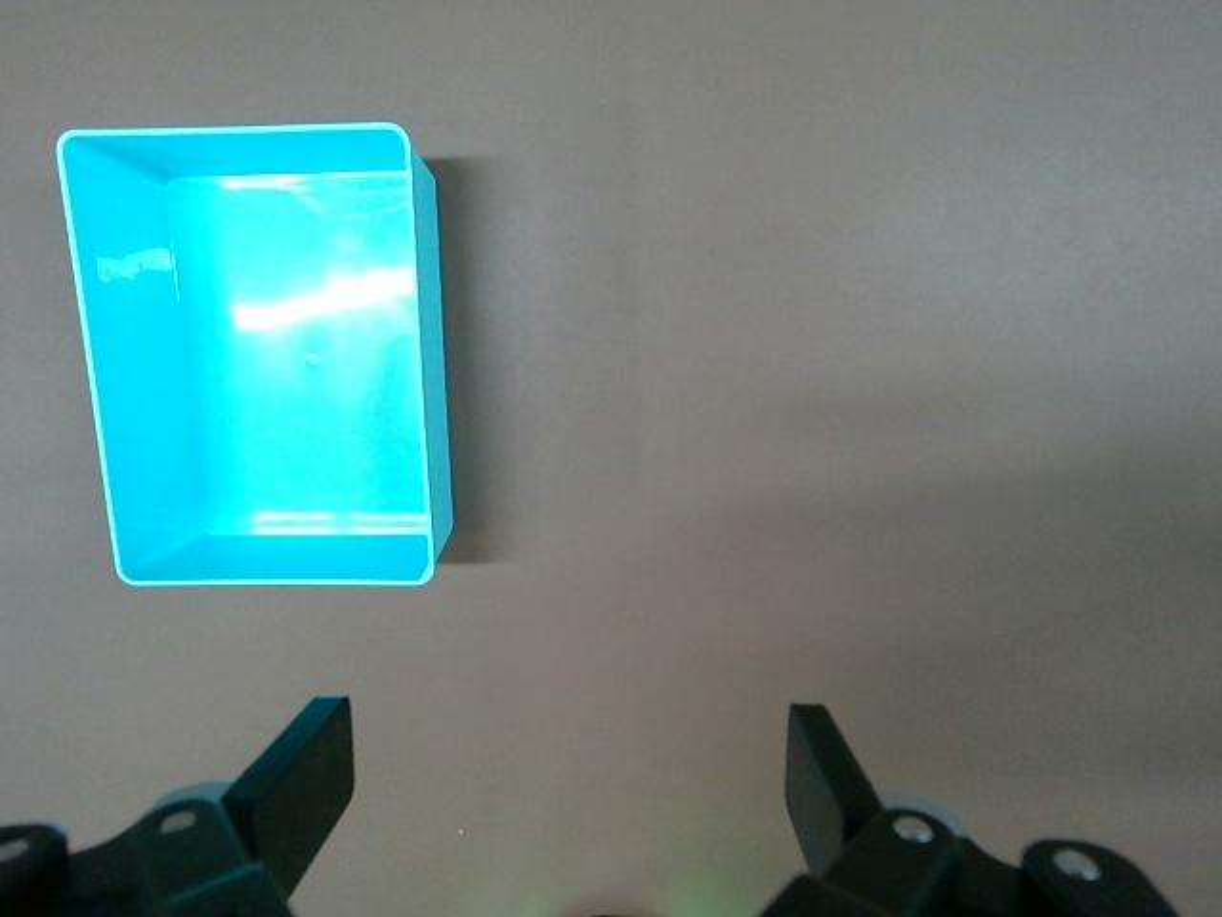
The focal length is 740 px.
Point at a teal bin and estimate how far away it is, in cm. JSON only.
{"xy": [256, 266], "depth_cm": 60.2}
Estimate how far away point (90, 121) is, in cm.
58.3
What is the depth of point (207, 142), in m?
0.505
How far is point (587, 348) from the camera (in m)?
0.608
